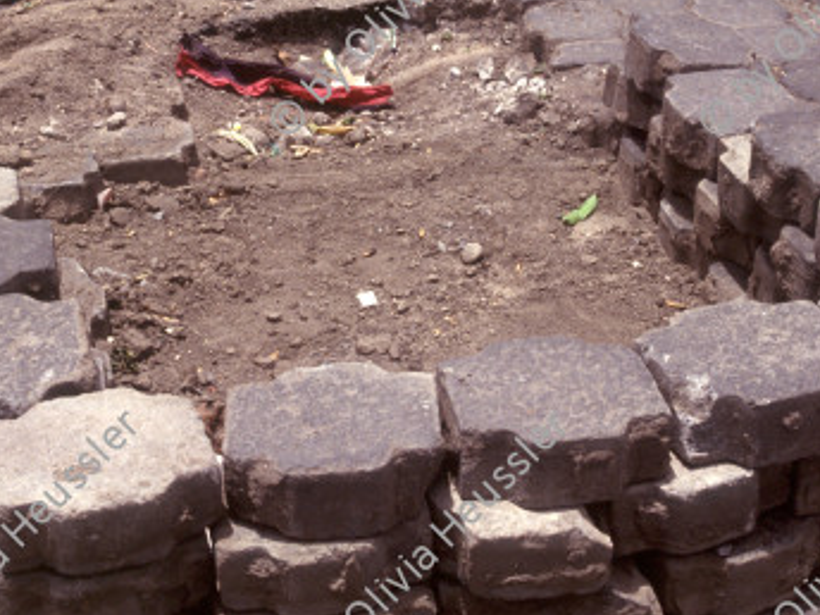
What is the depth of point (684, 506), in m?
3.256
